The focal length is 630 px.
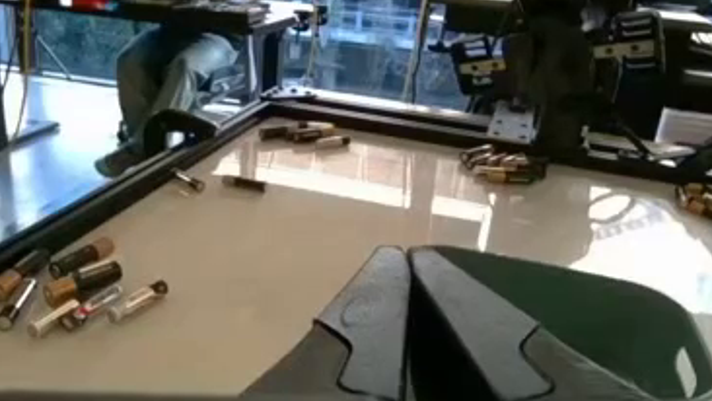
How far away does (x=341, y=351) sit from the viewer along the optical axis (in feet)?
0.22

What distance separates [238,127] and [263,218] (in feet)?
0.74

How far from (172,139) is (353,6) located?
2239 mm

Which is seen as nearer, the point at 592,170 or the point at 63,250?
the point at 63,250

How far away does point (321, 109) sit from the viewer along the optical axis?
0.80 m

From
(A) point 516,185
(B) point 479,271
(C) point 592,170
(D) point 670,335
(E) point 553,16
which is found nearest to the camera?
(D) point 670,335

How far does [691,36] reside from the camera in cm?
103.4

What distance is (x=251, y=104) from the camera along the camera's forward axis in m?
0.80

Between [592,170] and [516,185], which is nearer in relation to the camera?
[516,185]

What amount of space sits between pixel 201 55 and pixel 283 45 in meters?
0.34

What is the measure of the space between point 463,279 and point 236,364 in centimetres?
29.5

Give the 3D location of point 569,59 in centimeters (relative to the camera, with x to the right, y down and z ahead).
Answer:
(18.7, -12.5, 55.6)

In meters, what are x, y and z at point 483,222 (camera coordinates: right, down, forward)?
(0.112, 0.019, 0.566)

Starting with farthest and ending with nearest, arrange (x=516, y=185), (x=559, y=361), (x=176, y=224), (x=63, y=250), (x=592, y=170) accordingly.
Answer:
(x=592, y=170)
(x=516, y=185)
(x=176, y=224)
(x=63, y=250)
(x=559, y=361)

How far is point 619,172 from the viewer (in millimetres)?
721

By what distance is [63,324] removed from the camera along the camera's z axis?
1.214 ft

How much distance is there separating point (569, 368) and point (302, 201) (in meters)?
0.51

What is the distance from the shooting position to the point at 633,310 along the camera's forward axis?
0.37 m

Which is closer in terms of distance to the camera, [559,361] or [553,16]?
[559,361]

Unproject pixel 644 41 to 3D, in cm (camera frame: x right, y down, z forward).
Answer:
(24.1, -13.3, 53.0)

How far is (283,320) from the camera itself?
40.5 centimetres

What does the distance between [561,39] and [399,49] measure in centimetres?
231.3

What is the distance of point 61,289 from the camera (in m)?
0.39
